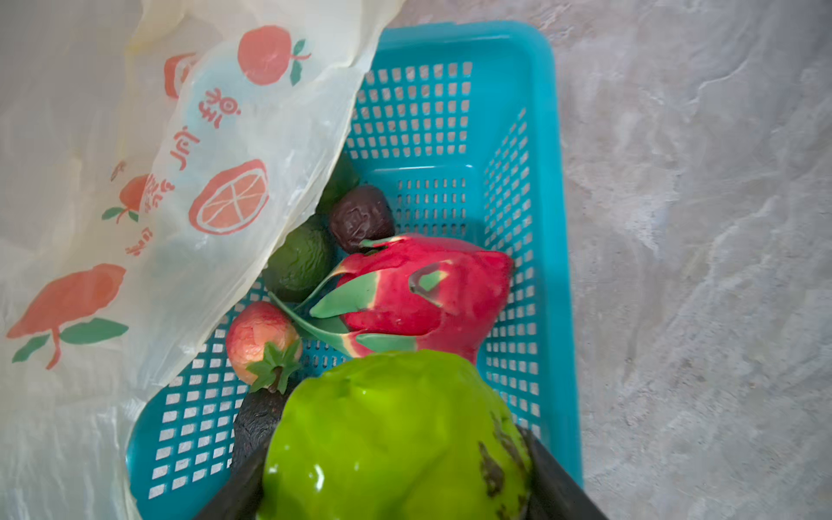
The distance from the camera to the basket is 0.262 metres.
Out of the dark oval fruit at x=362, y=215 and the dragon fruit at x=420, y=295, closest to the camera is the dragon fruit.
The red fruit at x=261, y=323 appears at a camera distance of 0.201 metres.
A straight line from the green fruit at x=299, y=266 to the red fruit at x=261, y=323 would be 0.055 metres long.
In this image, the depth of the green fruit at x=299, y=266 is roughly 0.240 metres.
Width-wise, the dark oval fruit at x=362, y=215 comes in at 0.051 metres.
